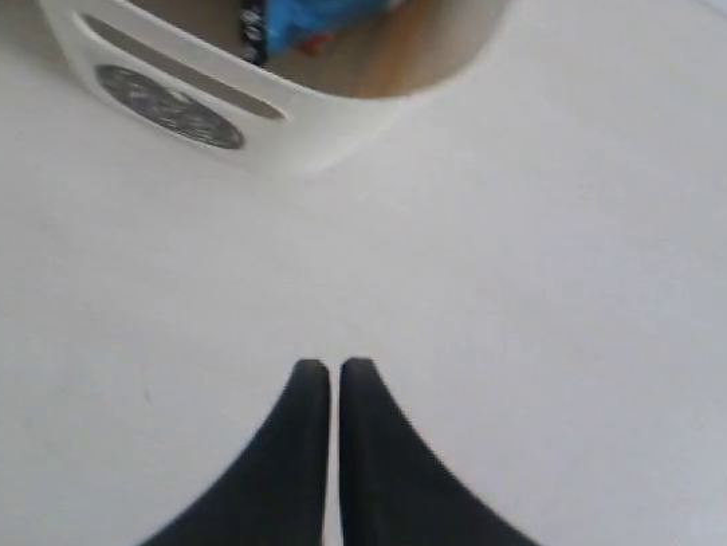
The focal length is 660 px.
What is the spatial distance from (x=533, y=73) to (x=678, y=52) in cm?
10.1

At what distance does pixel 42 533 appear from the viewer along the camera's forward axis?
29.1 centimetres

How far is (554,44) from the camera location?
0.385 m

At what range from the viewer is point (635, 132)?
1.289ft

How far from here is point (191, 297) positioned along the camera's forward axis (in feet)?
1.038

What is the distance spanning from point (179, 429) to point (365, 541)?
25.9 cm

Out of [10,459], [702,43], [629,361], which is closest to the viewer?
[10,459]

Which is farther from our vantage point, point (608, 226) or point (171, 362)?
point (608, 226)

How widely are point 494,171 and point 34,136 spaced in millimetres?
235

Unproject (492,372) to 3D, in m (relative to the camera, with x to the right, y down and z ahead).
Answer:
(0.068, 0.052, 0.353)

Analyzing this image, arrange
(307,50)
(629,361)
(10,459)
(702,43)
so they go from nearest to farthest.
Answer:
1. (10,459)
2. (307,50)
3. (629,361)
4. (702,43)

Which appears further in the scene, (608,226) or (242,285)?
(608,226)

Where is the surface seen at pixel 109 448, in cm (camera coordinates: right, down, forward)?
(-11.4, 7.8, 30.1)

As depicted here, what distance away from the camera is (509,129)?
1.218 feet

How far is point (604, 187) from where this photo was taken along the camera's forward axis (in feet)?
1.257

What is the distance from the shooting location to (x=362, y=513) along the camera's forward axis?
0.075 meters

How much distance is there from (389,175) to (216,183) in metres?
0.091

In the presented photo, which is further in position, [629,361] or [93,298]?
[629,361]

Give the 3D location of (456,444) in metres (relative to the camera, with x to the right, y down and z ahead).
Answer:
(0.047, 0.086, 0.343)

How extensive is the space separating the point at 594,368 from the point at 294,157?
0.205m

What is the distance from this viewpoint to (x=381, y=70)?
34.9 cm

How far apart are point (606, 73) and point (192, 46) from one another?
0.288 meters

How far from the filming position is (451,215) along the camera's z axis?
1.169 feet
